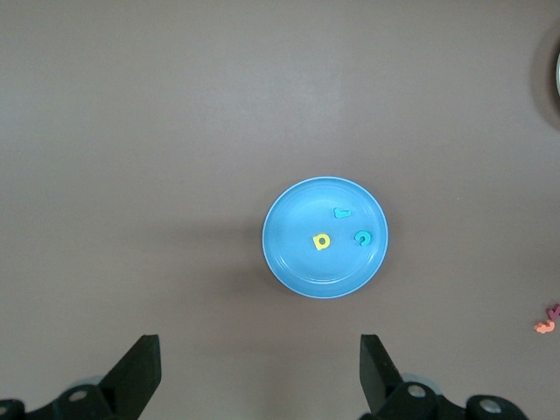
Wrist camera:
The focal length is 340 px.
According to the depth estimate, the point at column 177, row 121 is 52.4 cm from the camera.
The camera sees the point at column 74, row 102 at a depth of 51.8 cm.
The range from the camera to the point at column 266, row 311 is 57.9 cm.
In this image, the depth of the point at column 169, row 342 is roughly 58.8 cm.
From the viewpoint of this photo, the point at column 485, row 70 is 51.5 cm away.
